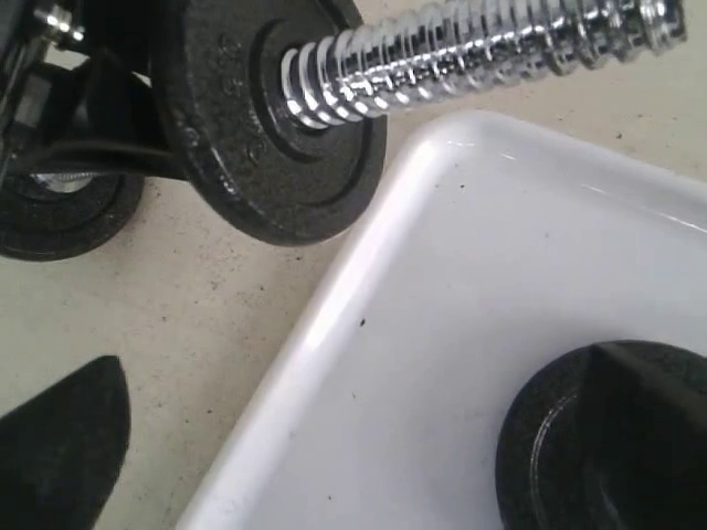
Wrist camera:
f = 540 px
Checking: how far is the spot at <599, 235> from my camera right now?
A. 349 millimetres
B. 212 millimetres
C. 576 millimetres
B.
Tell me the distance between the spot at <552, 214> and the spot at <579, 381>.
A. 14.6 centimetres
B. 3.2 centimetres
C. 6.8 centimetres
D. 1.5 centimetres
C.
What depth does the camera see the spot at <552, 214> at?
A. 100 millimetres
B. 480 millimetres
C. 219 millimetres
C.
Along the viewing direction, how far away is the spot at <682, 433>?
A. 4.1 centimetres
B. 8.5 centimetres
B.
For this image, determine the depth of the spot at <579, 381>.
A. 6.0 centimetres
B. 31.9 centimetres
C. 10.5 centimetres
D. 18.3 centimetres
D.
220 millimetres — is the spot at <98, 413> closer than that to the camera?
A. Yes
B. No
A.
